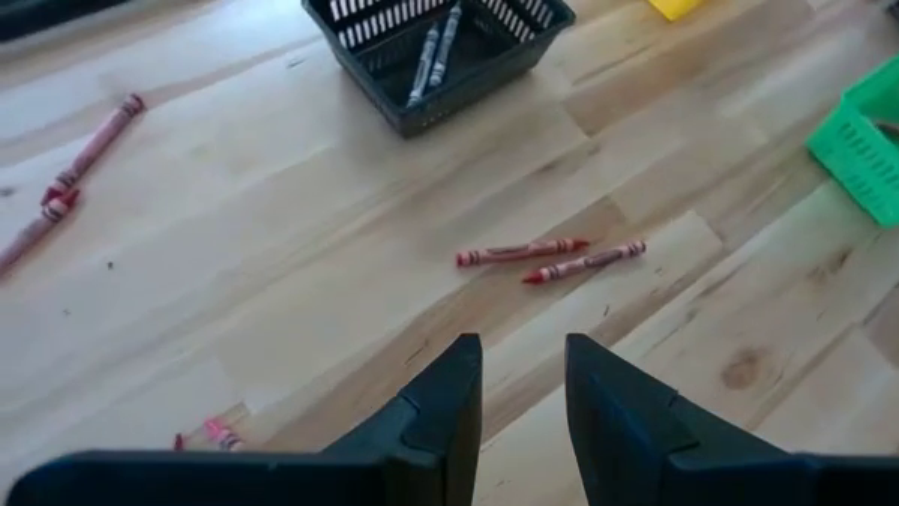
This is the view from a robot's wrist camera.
Which is nearer to bumping into the top border of the picture: the reddish-pink crayon at [551, 272] or the grey paper-wrapped crayon at [438, 69]?
Answer:
the grey paper-wrapped crayon
Calling sorted(objects, key=lambda o: o.y) on pixel coordinates with y pointing down, which is last, the reddish-pink crayon at [551, 272] or the grey paper-wrapped crayon at [438, 69]?
Answer:
the reddish-pink crayon
